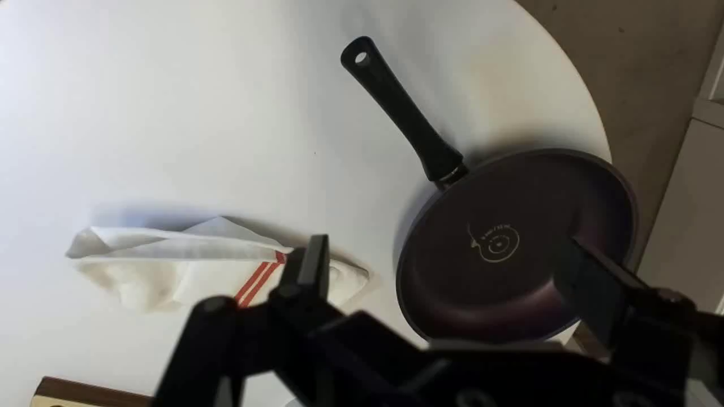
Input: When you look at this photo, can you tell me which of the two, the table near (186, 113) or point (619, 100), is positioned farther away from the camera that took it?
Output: Point (619, 100)
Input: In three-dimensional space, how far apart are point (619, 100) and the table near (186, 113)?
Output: 153.4 centimetres
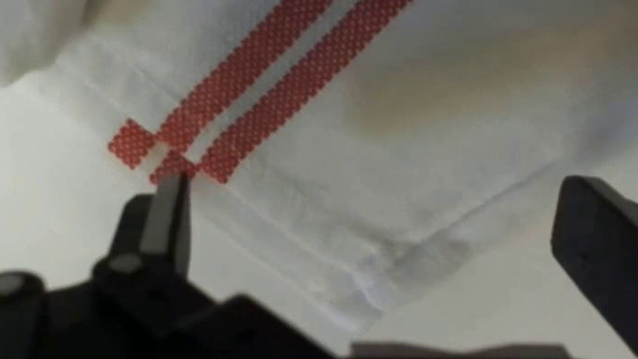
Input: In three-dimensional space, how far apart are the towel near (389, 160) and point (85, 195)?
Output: 8.5 centimetres
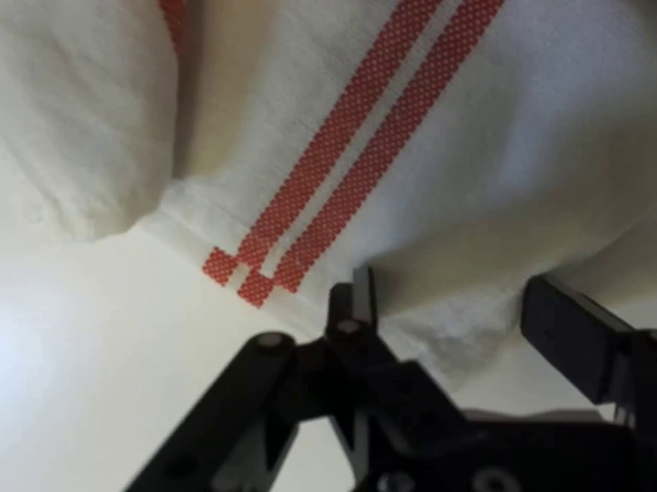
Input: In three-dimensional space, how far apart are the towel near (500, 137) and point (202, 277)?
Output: 11.1 centimetres
